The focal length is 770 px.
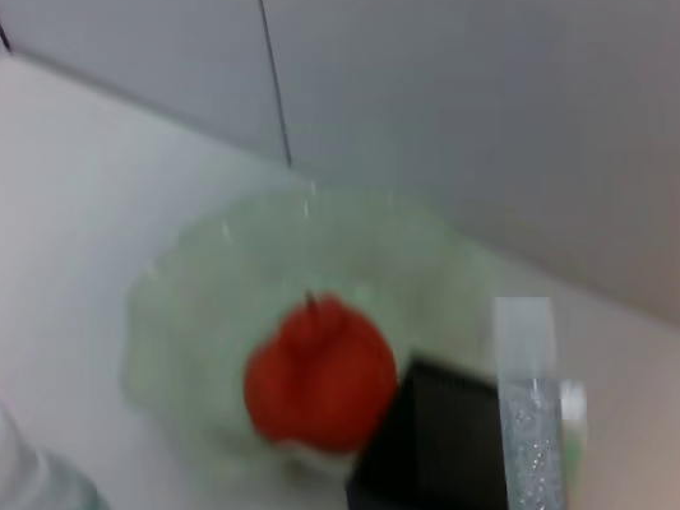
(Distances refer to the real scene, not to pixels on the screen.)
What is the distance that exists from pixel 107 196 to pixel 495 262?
1.008 feet

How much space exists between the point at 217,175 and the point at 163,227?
6.8 cm

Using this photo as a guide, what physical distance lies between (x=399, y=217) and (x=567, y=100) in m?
0.141

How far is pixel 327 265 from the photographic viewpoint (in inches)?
21.02

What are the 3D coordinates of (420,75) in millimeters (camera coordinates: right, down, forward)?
(51, -115, 492)

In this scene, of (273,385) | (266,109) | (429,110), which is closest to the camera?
(273,385)

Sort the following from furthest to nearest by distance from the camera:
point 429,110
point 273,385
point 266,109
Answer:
point 266,109 → point 429,110 → point 273,385

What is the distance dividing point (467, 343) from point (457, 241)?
0.079 metres

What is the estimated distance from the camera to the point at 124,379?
18.52 inches

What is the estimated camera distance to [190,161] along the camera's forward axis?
63.9cm

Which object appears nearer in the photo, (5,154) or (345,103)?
(345,103)

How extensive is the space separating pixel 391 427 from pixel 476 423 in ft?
0.134

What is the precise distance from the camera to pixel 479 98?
47.3cm

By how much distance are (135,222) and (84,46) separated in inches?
8.69

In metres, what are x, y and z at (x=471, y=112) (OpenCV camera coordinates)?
(0.083, -0.090, 0.484)

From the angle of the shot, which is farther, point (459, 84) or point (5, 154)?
point (5, 154)

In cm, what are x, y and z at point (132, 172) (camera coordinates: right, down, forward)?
(-17.0, -6.7, 63.4)

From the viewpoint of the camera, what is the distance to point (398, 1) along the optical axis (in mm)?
466

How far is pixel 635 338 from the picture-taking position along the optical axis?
18.62 inches

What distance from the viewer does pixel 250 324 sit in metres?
0.504

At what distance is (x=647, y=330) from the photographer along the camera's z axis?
47.7 centimetres

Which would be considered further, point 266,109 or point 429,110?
point 266,109

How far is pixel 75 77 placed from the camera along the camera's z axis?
0.753 m
